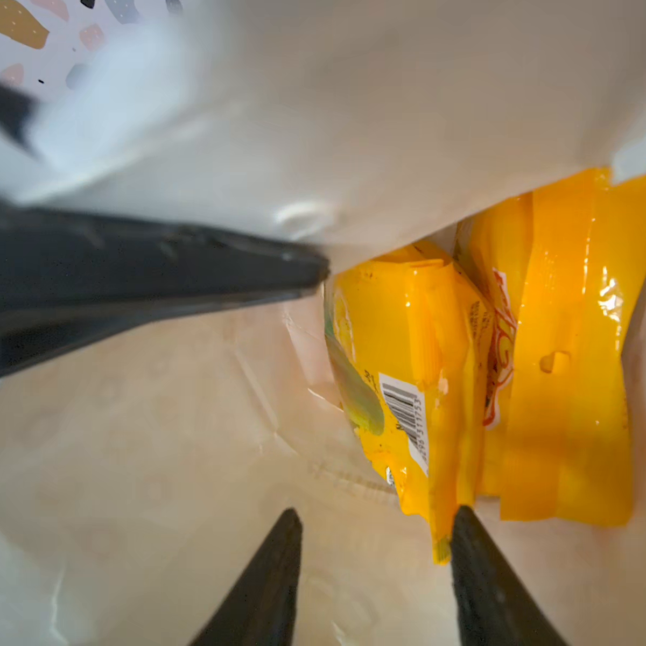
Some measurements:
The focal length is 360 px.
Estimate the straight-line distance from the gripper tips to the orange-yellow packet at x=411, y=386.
Distance is 55 mm.
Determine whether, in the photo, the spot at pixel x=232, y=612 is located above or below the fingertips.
In the photo, the spot at pixel x=232, y=612 is below the fingertips.
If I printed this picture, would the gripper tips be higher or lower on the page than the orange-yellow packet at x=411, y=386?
The gripper tips are lower in the picture.
